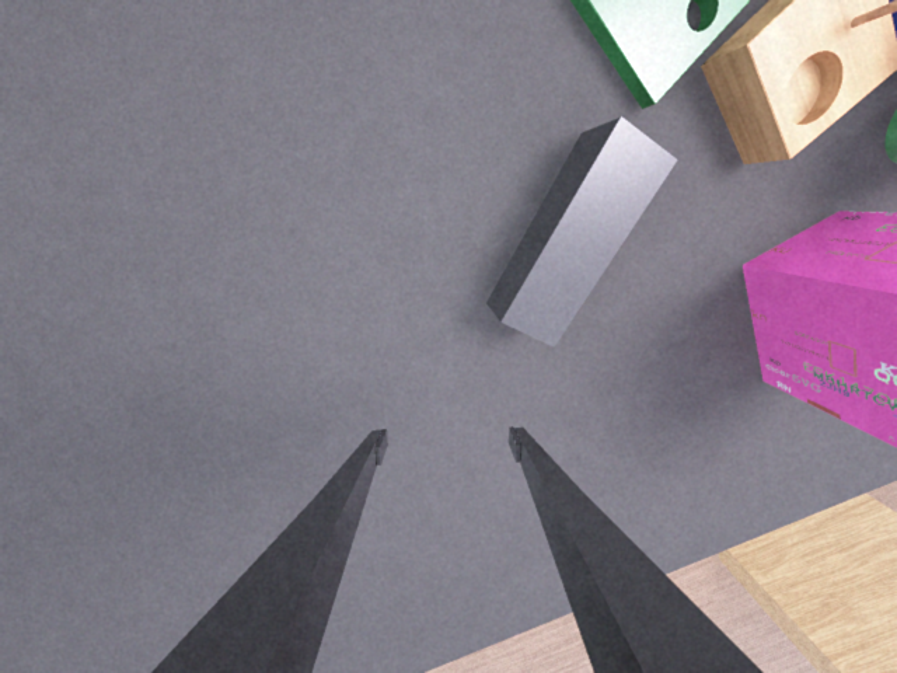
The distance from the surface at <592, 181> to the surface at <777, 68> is 10.9 cm.
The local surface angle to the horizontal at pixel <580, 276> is 0°.
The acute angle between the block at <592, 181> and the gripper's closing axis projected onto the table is 62°.
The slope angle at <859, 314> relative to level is 90°.
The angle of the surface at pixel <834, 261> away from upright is 0°.
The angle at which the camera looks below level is 67°.
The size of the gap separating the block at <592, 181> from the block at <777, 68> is 5.8 cm.
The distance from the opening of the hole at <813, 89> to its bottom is 1.0 cm.
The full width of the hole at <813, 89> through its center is 3.2 cm.
